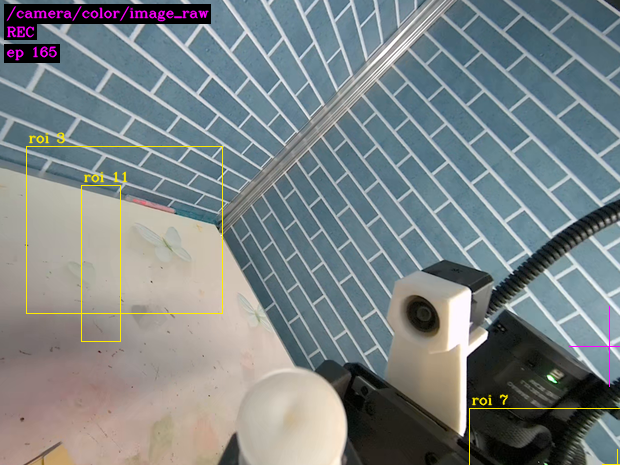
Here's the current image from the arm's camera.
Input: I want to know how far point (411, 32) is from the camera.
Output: 706 millimeters.
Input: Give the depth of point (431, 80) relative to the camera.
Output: 697 millimeters.
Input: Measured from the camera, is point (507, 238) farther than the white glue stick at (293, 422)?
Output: Yes.
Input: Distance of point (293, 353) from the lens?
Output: 726 millimeters.
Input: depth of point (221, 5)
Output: 442 millimeters.
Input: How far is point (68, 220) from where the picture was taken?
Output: 401 millimeters.
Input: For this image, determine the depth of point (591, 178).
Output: 582 millimeters.
